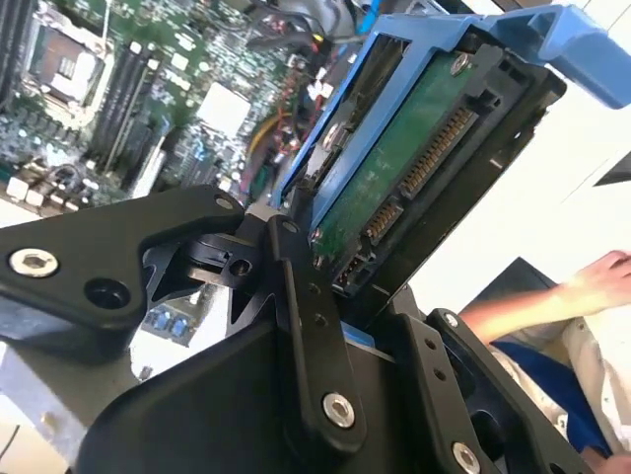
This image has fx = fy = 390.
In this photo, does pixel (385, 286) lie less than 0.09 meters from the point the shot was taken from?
No
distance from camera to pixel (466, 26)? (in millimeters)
101 millimeters
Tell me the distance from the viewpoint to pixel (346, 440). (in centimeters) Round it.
6 centimeters
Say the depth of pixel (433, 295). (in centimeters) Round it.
62 centimeters
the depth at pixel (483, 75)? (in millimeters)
92 millimeters
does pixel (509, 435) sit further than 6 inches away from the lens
No
